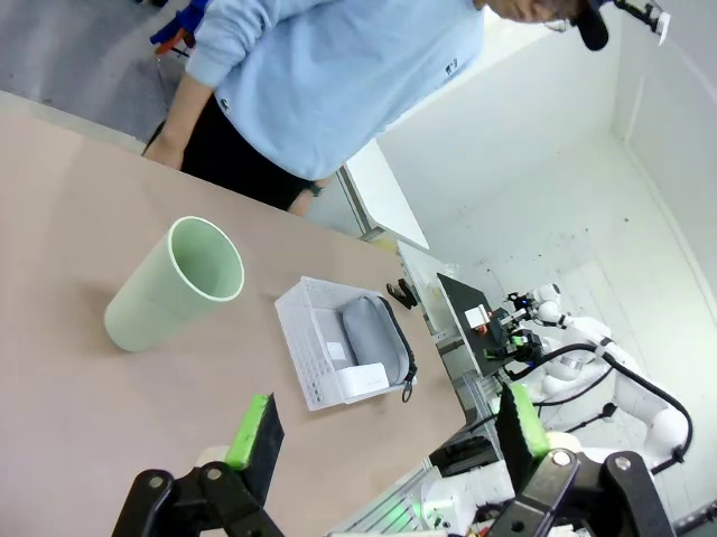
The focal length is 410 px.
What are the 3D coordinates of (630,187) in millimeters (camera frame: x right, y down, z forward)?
(2271, -732, 2821)

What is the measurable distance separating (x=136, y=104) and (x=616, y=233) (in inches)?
138.61

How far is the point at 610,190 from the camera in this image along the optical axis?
2919 millimetres

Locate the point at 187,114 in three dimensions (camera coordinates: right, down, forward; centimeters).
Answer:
(-29.6, -27.6, 62.1)

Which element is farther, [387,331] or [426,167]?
[426,167]

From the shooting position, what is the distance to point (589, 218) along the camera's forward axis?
2.973 metres

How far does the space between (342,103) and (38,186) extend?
1.748 ft

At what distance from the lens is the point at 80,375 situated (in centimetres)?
33.2

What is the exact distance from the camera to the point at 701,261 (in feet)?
7.658

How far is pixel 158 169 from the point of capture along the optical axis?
1.875 ft

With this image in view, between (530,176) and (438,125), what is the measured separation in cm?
145.1

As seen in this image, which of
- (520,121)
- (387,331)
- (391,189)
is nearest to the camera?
(387,331)

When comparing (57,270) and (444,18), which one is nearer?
(57,270)

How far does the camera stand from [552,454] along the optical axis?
8.6 cm

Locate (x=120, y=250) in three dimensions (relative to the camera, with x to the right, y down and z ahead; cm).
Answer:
(-29.9, -3.1, 44.8)

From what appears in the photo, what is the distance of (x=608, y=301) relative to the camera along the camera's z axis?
9.120 feet

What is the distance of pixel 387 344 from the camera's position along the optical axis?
0.773m

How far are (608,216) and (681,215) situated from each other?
0.649 m

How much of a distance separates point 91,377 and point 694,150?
10.467 ft

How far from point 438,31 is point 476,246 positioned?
9.676ft

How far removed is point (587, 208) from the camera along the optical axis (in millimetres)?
3001

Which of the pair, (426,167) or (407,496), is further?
(426,167)

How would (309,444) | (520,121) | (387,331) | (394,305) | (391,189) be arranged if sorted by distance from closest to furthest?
(309,444)
(387,331)
(394,305)
(391,189)
(520,121)
